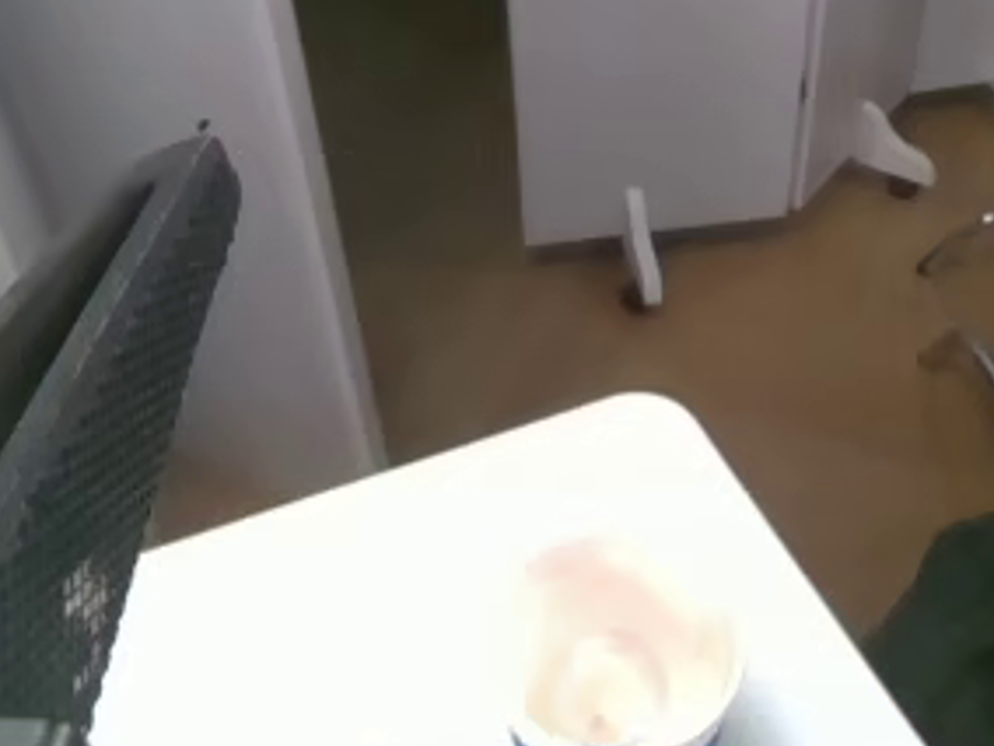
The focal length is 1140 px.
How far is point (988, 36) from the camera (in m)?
1.889
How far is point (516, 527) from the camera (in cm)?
46.8
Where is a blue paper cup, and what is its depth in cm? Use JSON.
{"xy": [631, 660], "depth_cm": 33.0}
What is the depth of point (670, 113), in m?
1.541
